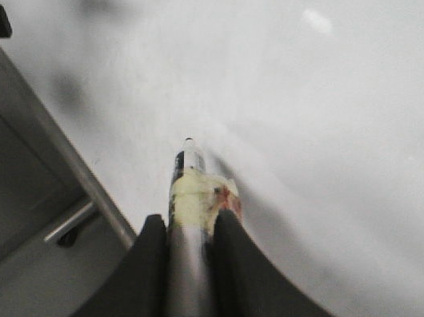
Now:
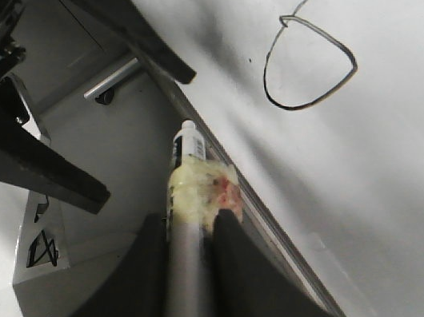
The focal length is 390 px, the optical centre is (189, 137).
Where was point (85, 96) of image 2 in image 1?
[45, 240]
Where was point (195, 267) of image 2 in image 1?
moved
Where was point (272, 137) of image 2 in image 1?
hidden
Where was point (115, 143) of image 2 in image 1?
[75, 290]
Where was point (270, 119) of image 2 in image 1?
hidden
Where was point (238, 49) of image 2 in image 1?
hidden
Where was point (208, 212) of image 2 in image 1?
moved
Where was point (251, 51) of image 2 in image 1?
hidden
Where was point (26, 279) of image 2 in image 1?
out of view
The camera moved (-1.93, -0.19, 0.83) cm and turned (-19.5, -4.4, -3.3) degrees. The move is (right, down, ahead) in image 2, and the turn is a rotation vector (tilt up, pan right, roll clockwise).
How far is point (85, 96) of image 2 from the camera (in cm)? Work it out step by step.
Match in image 1: (45, 240)
Lens distortion: small
Without the rotation = (45, 240) rotated by (19.5, 4.4, 3.3) degrees = (80, 97)
Disparity in x = 80 − 85 = -5 px, too small to triangulate
Depth ≈ 156.9 cm
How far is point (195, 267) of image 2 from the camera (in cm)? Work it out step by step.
Match in image 1: it moved, so can't triangulate
Depth ≈ 9.9 cm
